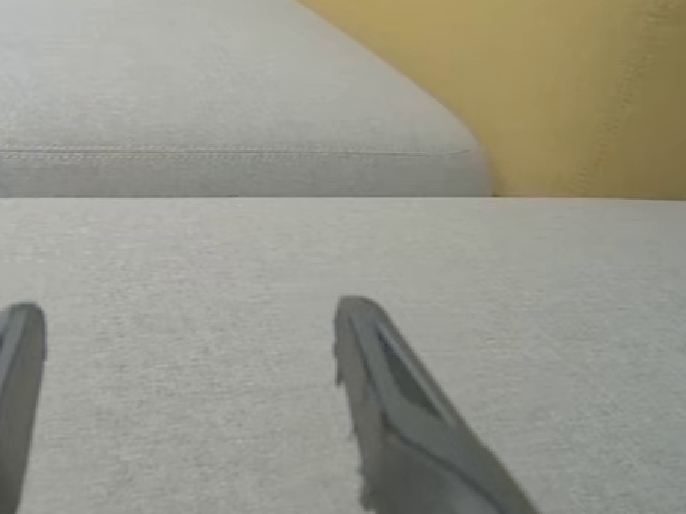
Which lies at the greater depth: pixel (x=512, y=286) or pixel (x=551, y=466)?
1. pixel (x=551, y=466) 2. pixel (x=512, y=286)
2
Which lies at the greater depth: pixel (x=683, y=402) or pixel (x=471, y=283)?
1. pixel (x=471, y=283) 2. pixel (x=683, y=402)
1
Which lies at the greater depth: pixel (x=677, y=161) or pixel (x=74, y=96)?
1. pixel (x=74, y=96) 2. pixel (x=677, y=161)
2
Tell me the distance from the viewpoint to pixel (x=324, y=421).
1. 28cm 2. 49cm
1
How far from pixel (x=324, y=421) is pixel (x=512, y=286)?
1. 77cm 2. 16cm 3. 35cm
2
